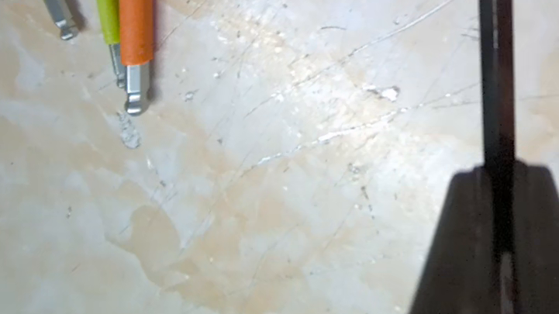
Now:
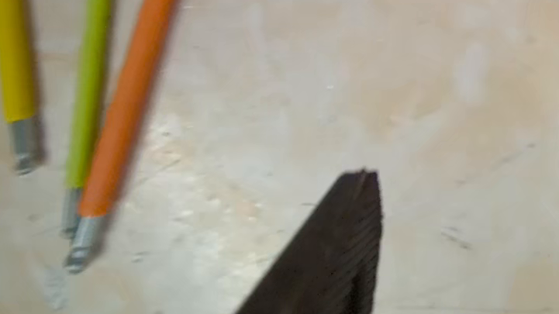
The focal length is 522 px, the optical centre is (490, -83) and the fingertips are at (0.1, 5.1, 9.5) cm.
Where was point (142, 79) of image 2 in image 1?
out of view
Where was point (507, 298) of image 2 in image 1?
[540, 84]
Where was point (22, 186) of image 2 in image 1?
[74, 50]
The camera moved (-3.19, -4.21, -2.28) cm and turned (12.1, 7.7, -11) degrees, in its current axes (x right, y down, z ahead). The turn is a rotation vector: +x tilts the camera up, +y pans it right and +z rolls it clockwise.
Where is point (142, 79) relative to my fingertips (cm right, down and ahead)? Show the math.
Same point in image 1: out of view, so can't triangulate
Depth ≈ 21.6 cm
Right of the camera ≈ -14.4 cm
Down from the camera ≈ 6.3 cm
Offset = (right, down, depth) - fingertips = (-14.4, 6.3, 21.6) - (0.1, 5.1, 9.5) = (-14.5, 1.2, 12.1) cm
Between the fingers? no
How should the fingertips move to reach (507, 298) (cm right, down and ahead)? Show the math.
Same point in image 1: (540, 84)
Lens distortion: small
Without the rotation = (540, 84) rotated by (-12.1, -7.7, 11) degrees = (424, 216)
Disparity in x = 424 - 507 = -83 px
Pixels from centre = 424 - 490 = -66 px
Depth = (focal length * move right - pixels from centre * move ahead) / disparity = (522 * (-3.19) - (-66) * (-2.28)) / (-83) = (-1665.18 - 150.48) / (-83) = -1815.66 / (-83) = 21.9 cm
Right of the camera ≈ 0.7 cm
Down from the camera ≈ 14.9 cm
Offset = (right, down, depth) - fingertips = (0.7, 14.9, 21.9) - (0.1, 5.1, 9.5) = (0.6, 9.8, 12.4) cm
Between the fingers? no
